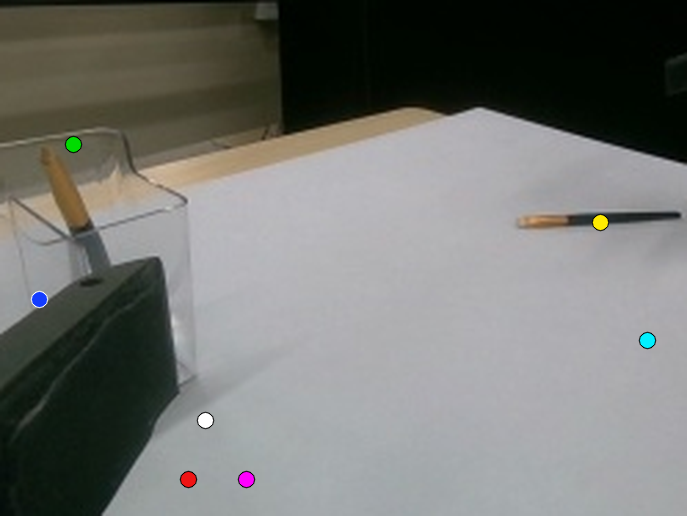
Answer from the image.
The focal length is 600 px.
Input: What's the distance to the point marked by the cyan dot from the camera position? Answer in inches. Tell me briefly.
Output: Looks like 12.4 inches.
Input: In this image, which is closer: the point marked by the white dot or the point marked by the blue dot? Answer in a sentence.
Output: The point marked by the blue dot is the nearer one.
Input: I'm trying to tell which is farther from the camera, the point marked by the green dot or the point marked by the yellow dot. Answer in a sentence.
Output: The point marked by the yellow dot sits farther back.
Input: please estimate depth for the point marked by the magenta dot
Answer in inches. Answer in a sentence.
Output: I'd say 9.1 inches.
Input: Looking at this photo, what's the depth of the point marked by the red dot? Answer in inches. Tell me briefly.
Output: Around 9.1 inches.
